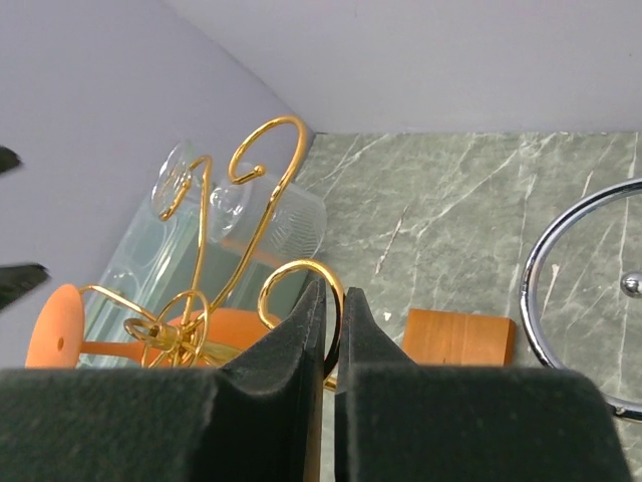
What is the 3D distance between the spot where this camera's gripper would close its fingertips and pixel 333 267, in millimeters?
499

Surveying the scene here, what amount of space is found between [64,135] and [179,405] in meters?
0.693

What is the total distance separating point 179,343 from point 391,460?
21.9 centimetres

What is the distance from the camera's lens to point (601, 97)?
0.414 m

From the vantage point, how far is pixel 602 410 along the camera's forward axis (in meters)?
0.031

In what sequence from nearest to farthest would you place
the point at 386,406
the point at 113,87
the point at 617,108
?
1. the point at 386,406
2. the point at 617,108
3. the point at 113,87

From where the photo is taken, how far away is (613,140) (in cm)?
43.6

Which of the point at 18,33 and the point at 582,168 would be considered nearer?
the point at 582,168

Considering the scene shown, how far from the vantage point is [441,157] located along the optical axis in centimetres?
59.2

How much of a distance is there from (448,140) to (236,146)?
372 millimetres

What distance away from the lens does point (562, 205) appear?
44.6 centimetres

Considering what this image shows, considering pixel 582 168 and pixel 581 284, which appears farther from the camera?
pixel 582 168

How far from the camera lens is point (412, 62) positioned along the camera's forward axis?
51.2cm

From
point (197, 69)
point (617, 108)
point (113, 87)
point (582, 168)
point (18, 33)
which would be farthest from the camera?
point (197, 69)

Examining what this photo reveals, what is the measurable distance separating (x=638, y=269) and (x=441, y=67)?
0.299 metres

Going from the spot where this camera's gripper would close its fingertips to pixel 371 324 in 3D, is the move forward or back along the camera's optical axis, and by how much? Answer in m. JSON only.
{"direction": "back", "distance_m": 0.045}

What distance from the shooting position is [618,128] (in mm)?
435

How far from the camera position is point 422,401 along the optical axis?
3.2cm

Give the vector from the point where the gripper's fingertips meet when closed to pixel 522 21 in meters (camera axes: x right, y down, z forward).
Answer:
(0.178, -0.219, 0.233)

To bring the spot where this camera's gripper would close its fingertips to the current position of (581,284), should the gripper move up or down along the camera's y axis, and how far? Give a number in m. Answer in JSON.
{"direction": "down", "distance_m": 0.024}

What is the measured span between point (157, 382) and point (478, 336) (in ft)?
1.452

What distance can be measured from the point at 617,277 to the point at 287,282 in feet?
1.383

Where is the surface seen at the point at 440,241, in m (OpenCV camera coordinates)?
(0.151, 0.001, 0.536)

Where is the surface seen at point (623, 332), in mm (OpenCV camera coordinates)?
(267, 81, 362)

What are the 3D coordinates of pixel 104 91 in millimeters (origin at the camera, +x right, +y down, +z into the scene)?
(-305, -211, 637)

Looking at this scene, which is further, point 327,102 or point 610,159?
point 327,102

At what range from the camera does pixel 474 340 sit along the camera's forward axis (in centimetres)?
43.4
